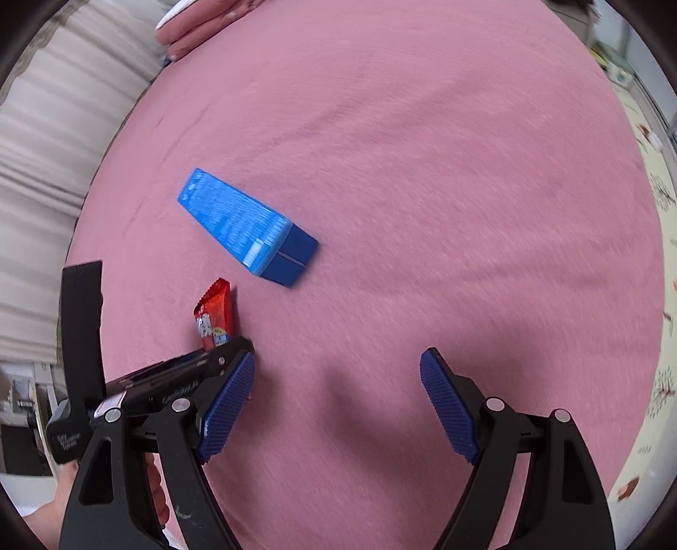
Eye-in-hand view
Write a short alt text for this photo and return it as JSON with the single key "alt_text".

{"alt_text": "A black gripper with blue finger pads above a pink cloth, with a blue box and a shiny red packet lying on it."}

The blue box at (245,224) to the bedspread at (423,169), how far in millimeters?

approx. 146 millimeters

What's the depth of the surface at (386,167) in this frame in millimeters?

approx. 198 millimeters

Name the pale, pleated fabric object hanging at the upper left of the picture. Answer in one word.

Curtain

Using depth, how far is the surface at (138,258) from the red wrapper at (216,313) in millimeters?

approx. 274 millimeters

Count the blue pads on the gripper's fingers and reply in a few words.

Two blue pads

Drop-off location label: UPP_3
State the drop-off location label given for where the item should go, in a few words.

UPP_3

